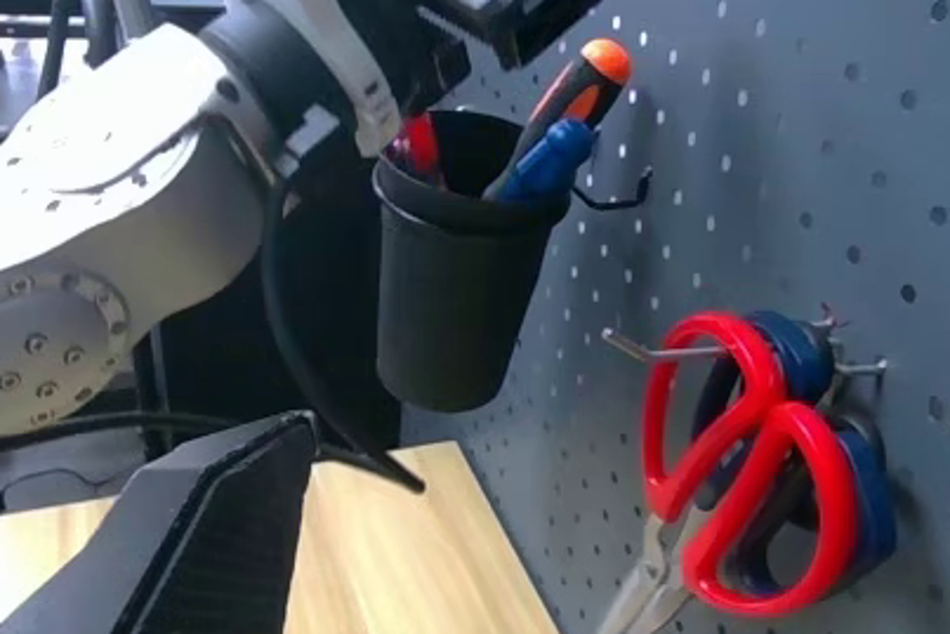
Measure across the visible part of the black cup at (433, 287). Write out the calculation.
Actual size ≈ 12.9 cm
Edge pixels: (394, 394), (497, 118)
Size in the image = √((497 - 394)² + (394 - 118)²) = 295 px
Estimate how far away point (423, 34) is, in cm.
27.3
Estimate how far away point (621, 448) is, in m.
0.424
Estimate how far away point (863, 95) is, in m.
0.261
